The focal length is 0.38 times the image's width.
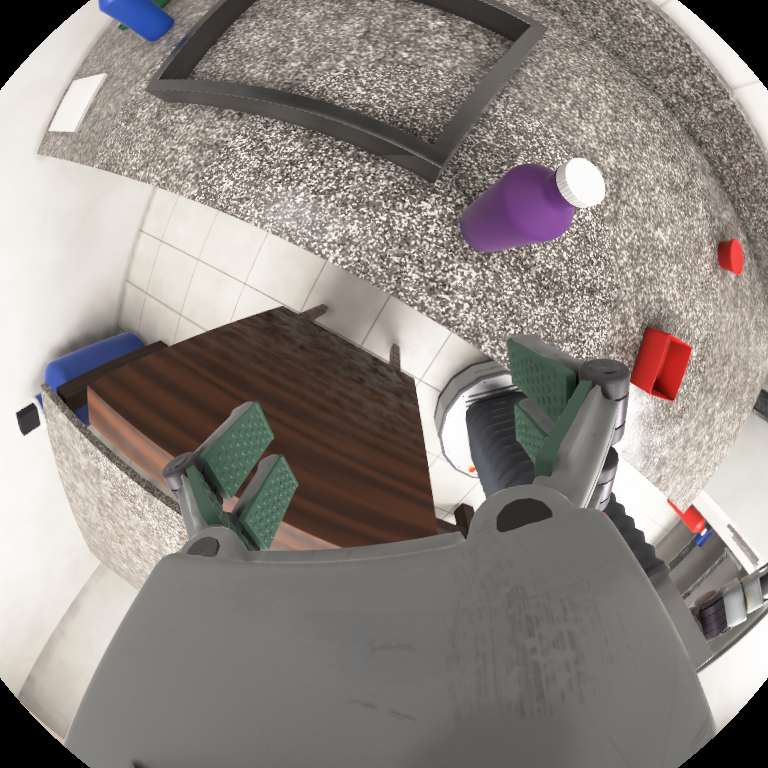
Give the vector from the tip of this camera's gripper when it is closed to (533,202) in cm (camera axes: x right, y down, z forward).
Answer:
(13.7, -18.6, 8.2)

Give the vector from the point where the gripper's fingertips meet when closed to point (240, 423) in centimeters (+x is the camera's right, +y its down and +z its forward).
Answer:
(-6.2, -0.1, -1.8)

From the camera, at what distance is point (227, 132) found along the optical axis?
0.362 m

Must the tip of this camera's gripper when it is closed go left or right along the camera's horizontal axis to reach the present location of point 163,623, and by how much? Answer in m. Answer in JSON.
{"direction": "left", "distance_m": 0.036}

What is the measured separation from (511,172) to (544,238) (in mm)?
77

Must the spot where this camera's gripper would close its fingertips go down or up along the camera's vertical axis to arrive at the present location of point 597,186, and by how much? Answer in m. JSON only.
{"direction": "up", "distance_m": 0.175}

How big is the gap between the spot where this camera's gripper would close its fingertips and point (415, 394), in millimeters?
672

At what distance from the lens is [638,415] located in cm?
54.4

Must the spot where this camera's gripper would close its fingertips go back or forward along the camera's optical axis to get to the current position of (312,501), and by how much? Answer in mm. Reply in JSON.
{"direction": "forward", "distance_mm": 170}

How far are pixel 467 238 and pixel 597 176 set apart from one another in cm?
27.9

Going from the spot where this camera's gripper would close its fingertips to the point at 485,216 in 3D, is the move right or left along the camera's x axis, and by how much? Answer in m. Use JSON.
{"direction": "right", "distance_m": 0.120}

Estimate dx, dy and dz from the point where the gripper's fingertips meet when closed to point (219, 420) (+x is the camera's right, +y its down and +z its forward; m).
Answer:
(-0.205, 0.028, 0.190)

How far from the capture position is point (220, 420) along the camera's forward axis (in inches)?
12.58

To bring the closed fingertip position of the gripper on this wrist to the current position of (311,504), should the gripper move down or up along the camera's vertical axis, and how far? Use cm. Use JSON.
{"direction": "down", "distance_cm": 11.5}

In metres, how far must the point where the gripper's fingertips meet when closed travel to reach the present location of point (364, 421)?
0.395

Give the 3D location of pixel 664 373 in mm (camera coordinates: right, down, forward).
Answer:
(691, -26, 481)

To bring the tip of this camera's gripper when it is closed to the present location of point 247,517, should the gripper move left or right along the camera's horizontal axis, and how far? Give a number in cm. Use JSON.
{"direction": "left", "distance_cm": 5.6}

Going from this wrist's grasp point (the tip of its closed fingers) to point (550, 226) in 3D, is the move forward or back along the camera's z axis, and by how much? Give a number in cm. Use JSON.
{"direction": "forward", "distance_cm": 9.7}

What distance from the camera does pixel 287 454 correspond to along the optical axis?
341 millimetres

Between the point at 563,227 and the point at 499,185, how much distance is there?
0.259 feet
